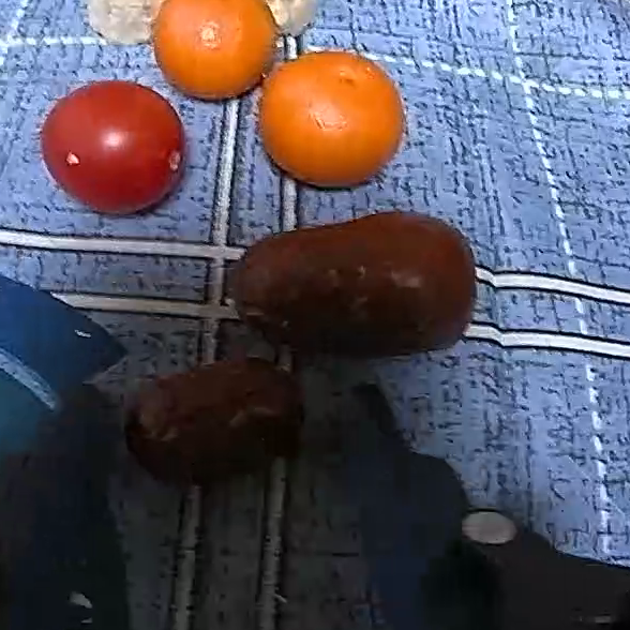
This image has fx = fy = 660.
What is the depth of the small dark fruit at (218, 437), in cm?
12.1
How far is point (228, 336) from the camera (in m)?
0.137
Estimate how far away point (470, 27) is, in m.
0.193
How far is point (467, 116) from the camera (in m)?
0.174
